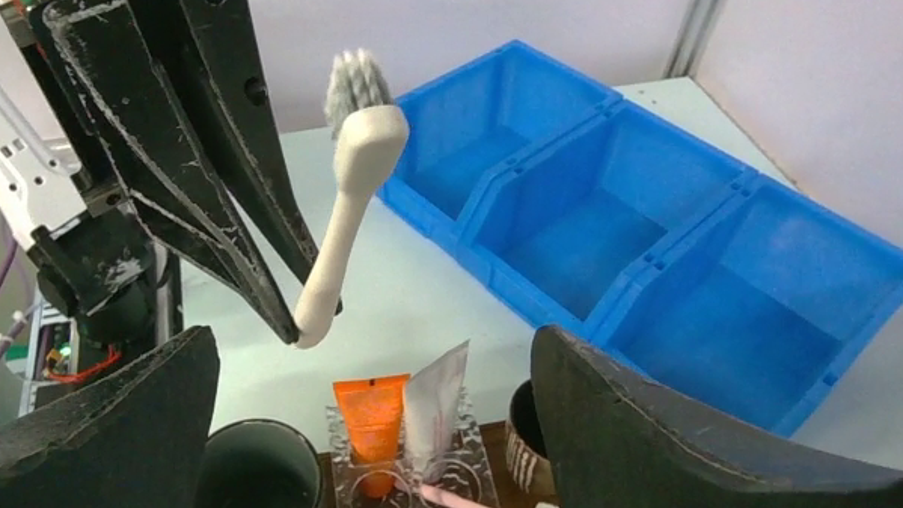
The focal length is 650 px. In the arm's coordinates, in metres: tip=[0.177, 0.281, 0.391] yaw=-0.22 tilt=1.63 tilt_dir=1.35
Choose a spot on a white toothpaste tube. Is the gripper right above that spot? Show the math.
White toothpaste tube: at (433, 386)
Where the gripper would land: (372, 335)
Offset right in the picture ≈ 0.030 m
Offset up in the picture ≈ 0.117 m, after correcting for the viewing angle (in raw pixels, the point is below the landing spot)
Picture right, in the arm's axes = (cos(yaw), sin(yaw)) = (cos(-0.22), sin(-0.22)) = (0.976, -0.218)
Picture up, in the arm's axes = (-sin(yaw), cos(yaw)) = (0.218, 0.976)
Move = offset right × picture right + offset up × picture up = 0.030 × (0.976, -0.218) + 0.117 × (0.218, 0.976) = (0.055, 0.108) m
Goal = tip + move = (0.177, 0.281) + (0.055, 0.108) = (0.232, 0.389) m
Distance to move = √(0.055² + 0.108²) = 0.121 m
Lined up (within 0.02 m)? 0.121 ≥ 0.02, so no
